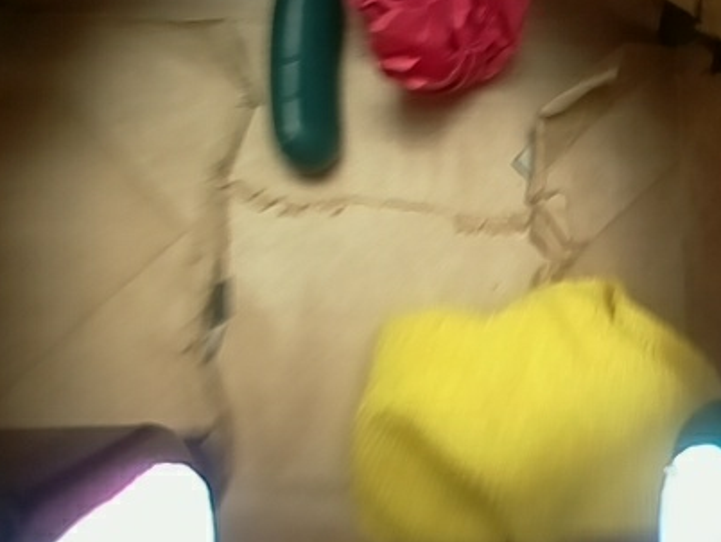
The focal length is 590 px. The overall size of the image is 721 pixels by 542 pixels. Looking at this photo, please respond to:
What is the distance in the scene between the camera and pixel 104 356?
0.657ft

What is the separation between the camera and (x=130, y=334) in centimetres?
20.1

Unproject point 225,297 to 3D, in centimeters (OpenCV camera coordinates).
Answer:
(-4.5, 0.9, 20.2)

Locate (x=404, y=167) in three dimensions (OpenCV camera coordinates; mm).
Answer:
(15, -36, 206)

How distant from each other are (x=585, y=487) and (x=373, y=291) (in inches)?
3.55

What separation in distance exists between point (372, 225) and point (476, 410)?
0.082m

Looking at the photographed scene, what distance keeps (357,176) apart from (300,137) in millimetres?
25

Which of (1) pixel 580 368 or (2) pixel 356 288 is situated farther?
(2) pixel 356 288

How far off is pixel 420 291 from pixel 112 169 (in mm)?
114

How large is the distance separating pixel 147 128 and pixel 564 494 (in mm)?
176

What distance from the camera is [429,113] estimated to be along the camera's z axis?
0.681 ft

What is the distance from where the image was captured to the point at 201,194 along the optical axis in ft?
0.678

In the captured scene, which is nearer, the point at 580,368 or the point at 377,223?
the point at 580,368

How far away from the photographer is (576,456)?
14.0 cm

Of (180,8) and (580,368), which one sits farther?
(180,8)

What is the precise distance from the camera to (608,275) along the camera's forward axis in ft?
0.631

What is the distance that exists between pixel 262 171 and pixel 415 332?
0.283 feet

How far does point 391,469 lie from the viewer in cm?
15.4

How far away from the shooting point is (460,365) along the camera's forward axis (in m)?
0.148

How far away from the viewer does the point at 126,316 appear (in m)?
0.202

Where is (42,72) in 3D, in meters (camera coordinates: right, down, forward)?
(-0.114, -0.070, 0.211)
